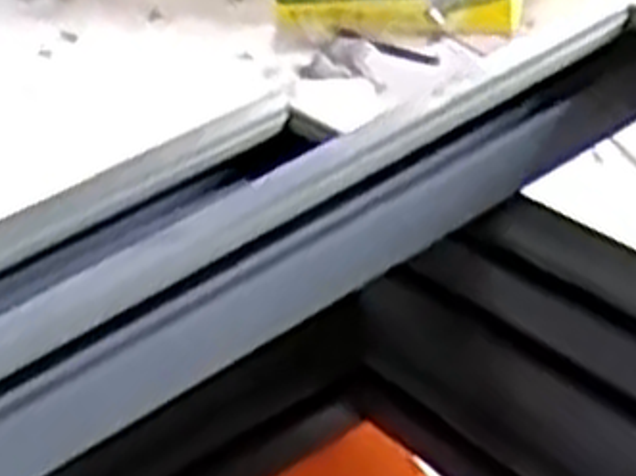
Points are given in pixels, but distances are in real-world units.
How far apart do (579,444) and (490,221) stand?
17.7 centimetres

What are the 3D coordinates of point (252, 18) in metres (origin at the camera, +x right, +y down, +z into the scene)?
(-0.085, -0.290, 1.910)

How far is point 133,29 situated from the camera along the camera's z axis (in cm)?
191.6

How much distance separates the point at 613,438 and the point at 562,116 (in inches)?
8.02

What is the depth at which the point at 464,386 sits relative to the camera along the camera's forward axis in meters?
1.009

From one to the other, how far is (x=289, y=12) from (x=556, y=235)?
1.085 meters

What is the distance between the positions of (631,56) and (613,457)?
254mm

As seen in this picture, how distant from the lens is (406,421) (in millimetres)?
1097

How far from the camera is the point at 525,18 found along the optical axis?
1.841m

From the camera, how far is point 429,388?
3.446 feet

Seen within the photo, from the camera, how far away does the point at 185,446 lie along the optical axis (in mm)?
1035

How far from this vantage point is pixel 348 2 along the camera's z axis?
183.6 centimetres

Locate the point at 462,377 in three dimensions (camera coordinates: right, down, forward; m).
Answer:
(0.101, 0.097, 1.000)

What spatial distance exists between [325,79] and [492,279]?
2.927ft

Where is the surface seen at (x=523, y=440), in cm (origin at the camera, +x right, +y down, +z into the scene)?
(14.3, 14.1, 99.1)

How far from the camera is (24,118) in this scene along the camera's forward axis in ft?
5.700

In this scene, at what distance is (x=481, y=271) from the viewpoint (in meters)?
0.878

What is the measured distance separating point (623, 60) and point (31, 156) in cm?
92.2
